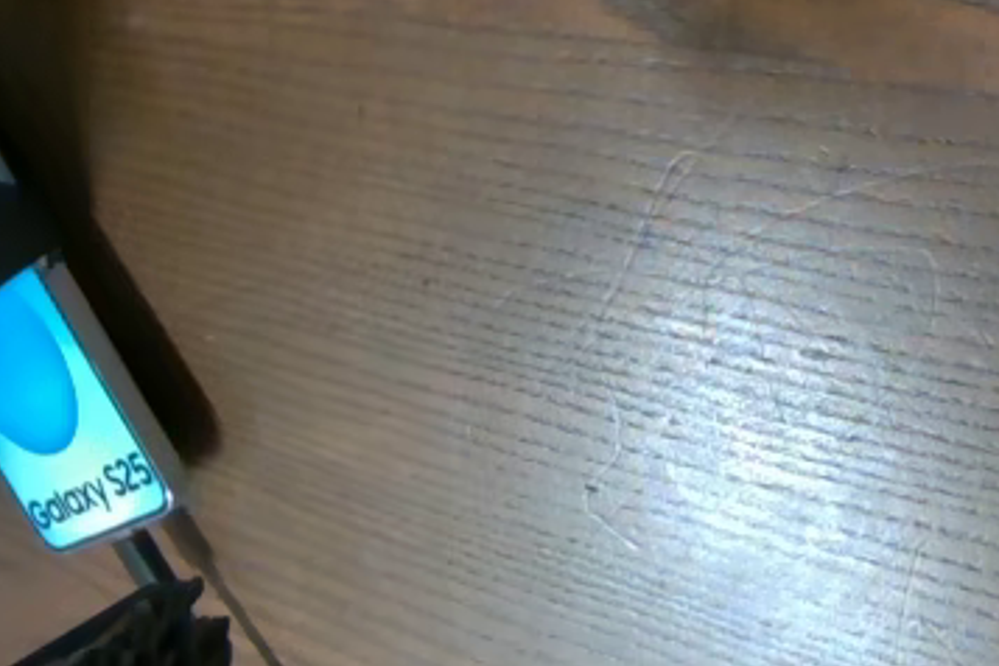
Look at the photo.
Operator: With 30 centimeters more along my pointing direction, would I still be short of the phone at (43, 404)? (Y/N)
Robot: N
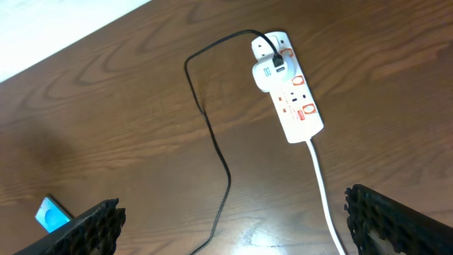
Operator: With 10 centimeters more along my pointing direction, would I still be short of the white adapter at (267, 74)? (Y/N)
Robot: Y
